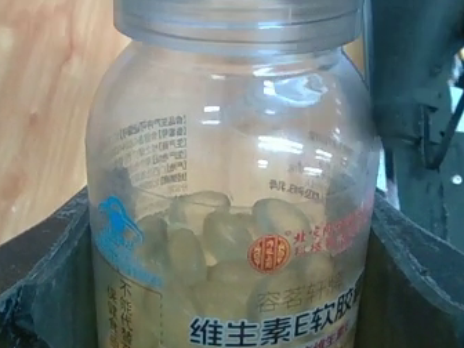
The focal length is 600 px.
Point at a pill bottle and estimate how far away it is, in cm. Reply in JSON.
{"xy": [235, 145], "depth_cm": 8.5}
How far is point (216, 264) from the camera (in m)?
0.088
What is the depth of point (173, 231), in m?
0.088
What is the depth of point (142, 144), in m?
0.088
